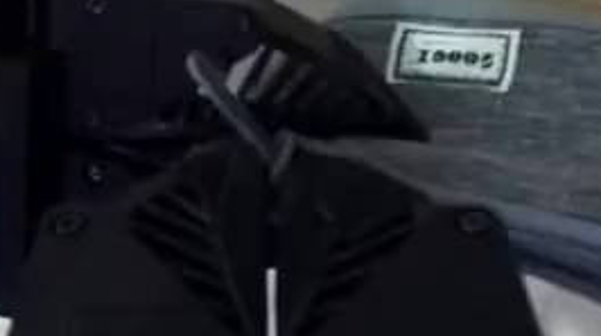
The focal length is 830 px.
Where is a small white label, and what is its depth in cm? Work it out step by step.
Location: (443, 55)
Endpoints: (390, 53), (516, 61)
Size in pixels = √((516 - 390)² + (61 - 53)²) = 126 px
Physical size ≈ 3.6 cm
Distance from the camera = focal length × physical size / size in pixels = 830 × 3.6 / 126 = 23.7 cm
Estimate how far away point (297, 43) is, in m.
0.210
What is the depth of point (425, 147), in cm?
21.5
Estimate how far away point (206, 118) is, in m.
0.209
